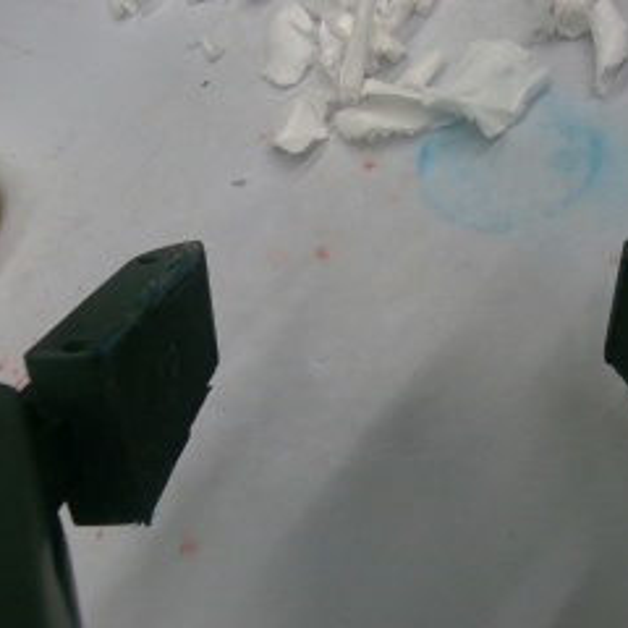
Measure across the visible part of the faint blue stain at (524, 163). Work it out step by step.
Real size ≈ 4.6 cm
Opposite edges: (422, 198), (605, 137)
Apparent size = sqrt((605 - 422)^2 + (198 - 137)^2) = 193 px
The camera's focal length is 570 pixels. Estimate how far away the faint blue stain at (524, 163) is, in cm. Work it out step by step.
Distance from the camera = focal length * real size / apparent size = 570 * 4.6 / 193 = 13.6 cm
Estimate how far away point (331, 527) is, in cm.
11.3
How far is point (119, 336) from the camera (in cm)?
7.4
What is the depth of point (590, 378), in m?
0.110
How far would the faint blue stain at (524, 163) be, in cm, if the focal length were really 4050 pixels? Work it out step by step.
Distance from the camera = focal length * real size / apparent size = 4050 * 4.6 / 193 = 96.5 cm
